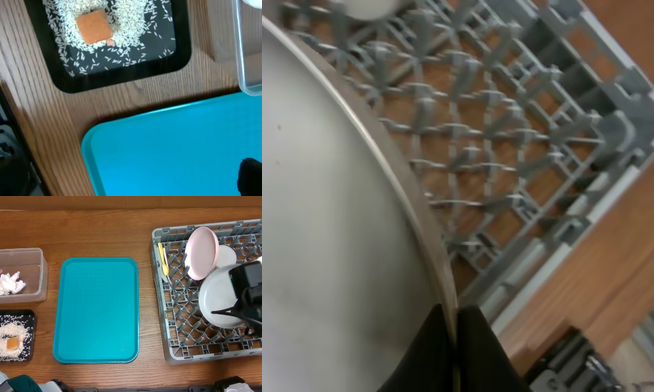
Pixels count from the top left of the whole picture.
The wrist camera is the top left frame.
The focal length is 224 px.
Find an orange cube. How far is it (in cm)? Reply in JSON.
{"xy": [95, 26], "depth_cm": 28.1}
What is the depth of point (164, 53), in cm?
32.8
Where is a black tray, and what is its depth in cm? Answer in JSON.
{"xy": [120, 80], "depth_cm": 32.3}
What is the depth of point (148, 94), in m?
0.353
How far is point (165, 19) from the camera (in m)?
0.310
